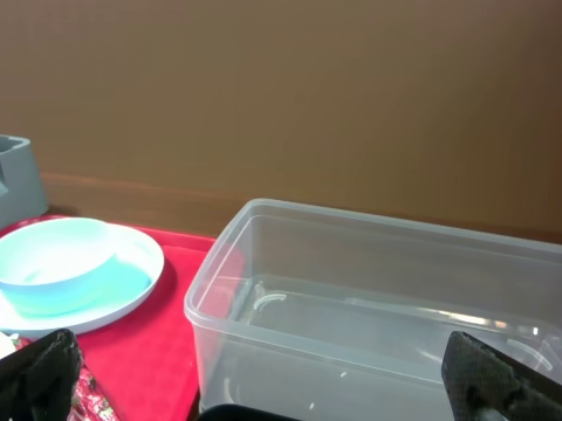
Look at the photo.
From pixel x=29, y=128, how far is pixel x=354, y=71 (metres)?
0.544

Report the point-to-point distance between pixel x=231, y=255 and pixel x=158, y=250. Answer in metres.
0.140

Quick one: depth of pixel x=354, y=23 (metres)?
0.495

